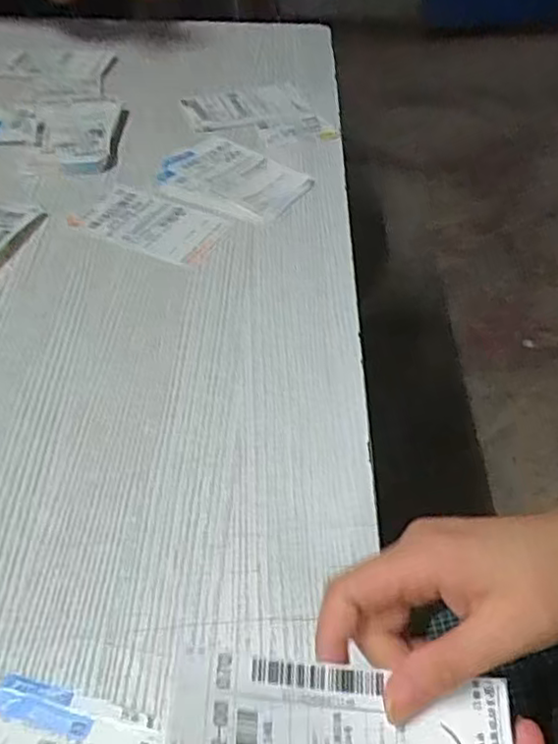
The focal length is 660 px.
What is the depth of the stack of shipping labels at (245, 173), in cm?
63.6
